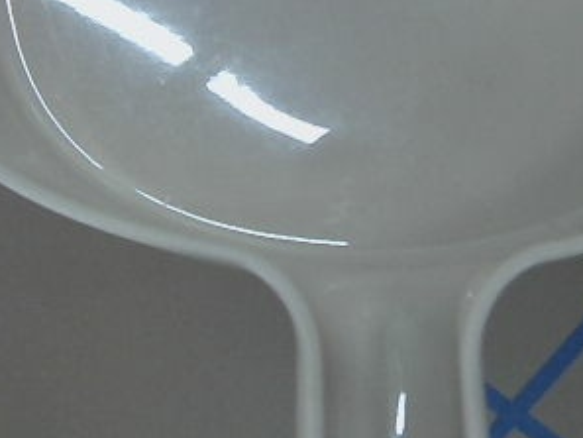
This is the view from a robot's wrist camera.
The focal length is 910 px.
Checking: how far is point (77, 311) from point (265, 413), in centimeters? 11.0 cm
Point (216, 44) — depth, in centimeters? 22.3 cm
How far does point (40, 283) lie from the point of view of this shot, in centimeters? 47.1 cm
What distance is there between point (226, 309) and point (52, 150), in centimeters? 26.2 cm
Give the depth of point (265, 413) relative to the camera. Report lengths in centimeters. 47.8 cm
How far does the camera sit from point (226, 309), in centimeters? 46.3 cm
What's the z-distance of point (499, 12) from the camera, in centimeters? 21.7 cm
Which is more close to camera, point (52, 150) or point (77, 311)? point (52, 150)
